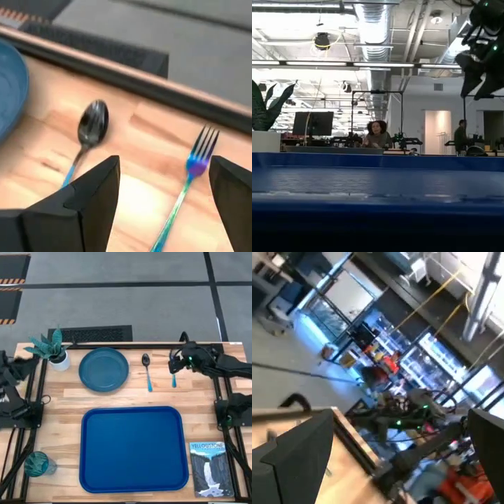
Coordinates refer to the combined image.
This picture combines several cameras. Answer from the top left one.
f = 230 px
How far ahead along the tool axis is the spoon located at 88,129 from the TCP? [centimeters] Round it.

18 centimeters along the approach axis.

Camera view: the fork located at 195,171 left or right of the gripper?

My answer: right.

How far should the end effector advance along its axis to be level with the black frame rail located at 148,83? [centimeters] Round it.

24 centimeters or so.

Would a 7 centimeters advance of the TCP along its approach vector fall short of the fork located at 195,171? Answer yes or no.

yes

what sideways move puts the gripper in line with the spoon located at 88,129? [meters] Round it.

Around 0.08 meters to the left.

